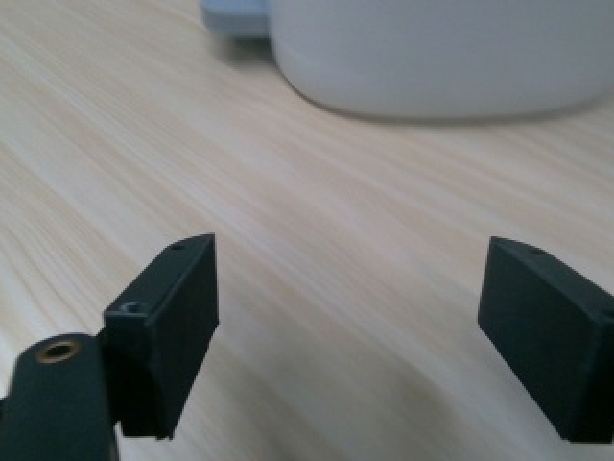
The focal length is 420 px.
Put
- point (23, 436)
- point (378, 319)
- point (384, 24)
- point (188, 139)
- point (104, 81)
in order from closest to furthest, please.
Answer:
point (23, 436) → point (378, 319) → point (384, 24) → point (188, 139) → point (104, 81)

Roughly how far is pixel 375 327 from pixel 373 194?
0.179 ft

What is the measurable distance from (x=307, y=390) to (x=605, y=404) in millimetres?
70

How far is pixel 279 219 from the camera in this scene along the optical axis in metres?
0.15

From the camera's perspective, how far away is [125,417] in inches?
2.61

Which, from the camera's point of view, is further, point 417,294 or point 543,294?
point 417,294

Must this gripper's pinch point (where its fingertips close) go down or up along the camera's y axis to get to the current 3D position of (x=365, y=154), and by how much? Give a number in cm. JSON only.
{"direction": "up", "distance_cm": 3.8}

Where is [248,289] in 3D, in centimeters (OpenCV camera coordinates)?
(-1.9, 1.9, 13.4)

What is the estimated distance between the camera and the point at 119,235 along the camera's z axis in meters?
0.14

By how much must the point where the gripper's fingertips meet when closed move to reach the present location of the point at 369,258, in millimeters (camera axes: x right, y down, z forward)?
(12, 3, 30)

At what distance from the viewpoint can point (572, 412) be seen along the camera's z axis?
6.8cm

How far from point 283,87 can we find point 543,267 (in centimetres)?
15.4

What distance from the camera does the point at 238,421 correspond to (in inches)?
4.32

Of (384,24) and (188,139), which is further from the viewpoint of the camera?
(188,139)

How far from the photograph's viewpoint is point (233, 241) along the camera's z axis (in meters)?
0.14

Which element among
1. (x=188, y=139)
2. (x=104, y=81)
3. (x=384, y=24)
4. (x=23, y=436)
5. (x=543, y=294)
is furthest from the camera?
(x=104, y=81)

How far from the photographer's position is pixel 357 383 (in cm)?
11.7

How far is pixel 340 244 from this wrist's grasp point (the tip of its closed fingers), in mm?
33

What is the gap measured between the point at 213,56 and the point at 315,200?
0.11m

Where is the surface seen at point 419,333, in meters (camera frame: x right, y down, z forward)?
(0.034, 0.031, 0.126)

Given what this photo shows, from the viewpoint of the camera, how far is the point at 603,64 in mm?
174

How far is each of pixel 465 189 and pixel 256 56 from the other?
127 millimetres

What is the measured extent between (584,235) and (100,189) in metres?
0.18

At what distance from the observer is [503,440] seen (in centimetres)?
10.8

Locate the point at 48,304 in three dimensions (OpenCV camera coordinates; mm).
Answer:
(-80, 23, 129)

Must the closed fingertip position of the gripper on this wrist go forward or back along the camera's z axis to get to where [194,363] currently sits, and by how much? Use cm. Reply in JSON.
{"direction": "back", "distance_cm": 3.3}
